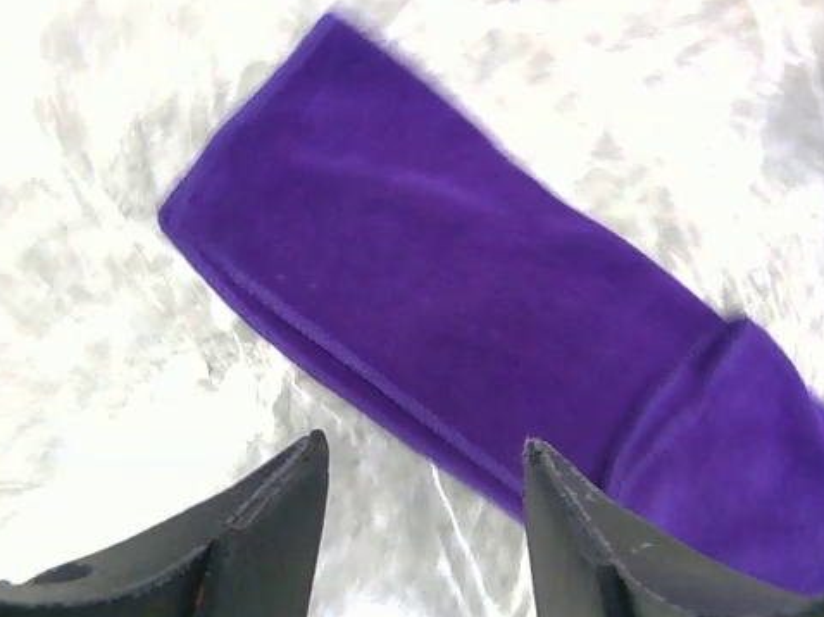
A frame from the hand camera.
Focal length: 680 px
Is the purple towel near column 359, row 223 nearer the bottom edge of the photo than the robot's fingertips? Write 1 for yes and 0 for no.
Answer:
0
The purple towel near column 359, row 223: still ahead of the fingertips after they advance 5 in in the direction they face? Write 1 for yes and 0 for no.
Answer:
1
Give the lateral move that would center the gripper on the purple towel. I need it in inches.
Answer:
left by 1.6 in
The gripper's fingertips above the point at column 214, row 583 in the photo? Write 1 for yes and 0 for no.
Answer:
1
